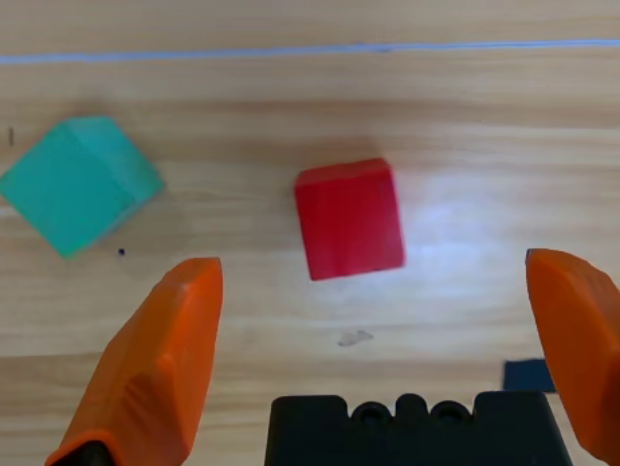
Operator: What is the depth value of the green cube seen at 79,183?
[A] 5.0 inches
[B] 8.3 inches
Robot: B
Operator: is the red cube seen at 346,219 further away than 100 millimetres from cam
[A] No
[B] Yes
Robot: B
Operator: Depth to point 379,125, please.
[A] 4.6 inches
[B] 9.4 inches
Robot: B
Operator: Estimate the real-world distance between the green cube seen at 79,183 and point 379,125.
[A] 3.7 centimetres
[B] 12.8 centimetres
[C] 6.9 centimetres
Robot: B
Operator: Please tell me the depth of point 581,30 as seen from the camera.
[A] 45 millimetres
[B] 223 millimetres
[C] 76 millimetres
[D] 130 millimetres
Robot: B
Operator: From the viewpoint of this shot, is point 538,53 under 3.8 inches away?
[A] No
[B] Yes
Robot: A
